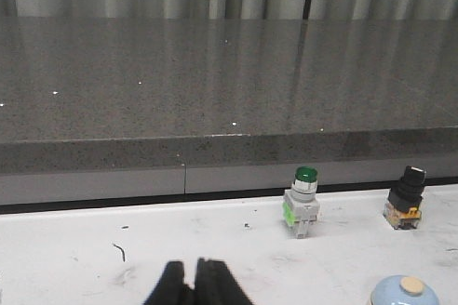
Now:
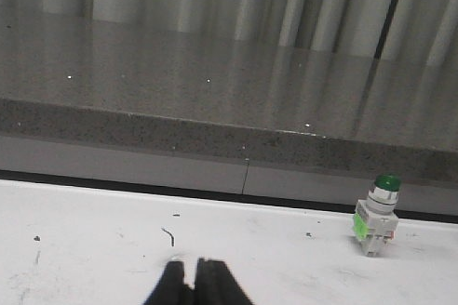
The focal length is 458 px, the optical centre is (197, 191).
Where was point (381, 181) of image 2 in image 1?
[300, 174]
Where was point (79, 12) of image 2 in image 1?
[2, 10]
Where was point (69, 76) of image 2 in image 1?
[1, 104]
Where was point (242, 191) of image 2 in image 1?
[184, 190]
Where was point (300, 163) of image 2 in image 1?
[231, 160]
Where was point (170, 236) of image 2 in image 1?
[121, 251]
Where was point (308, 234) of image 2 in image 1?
[246, 225]
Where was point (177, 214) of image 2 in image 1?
[125, 226]
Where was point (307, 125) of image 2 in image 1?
[234, 124]
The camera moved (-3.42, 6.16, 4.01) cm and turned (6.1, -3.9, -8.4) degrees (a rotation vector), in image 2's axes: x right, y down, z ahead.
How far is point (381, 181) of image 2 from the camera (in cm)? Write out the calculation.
Same point in image 1: (300, 174)
Lens distortion: small
Corrected for the turn = (300, 174) rotated by (-6.1, 3.9, 8.4) degrees = (331, 241)
Disparity in y = 241 − 181 = 60 px
Pixels from centre = 241 − 191 = 50 px
Depth = (focal length × move down − pixels from centre × move ahead) / disparity = (458 × 6.16 − 50 × 4.01) / 60 = (2821.28 − 200.5) / 60 = 2620.78 / 60 = 43.7 cm
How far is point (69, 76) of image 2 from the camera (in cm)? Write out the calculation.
Same point in image 1: (1, 104)
Lens distortion: small
Corrected for the turn = (1, 104) rotated by (-6.1, 3.9, 8.4) degrees = (50, 131)
Disparity in y = 131 − 76 = 55 px
Pixels from centre = 131 − 191 = -60 px
Depth = (focal length × move down − pixels from centre × move ahead) / disparity = (458 × 6.16 − (-60) × 4.01) / 55 = (2821.28 − (-240.6)) / 55 = 3061.88 / 55 = 55.7 cm
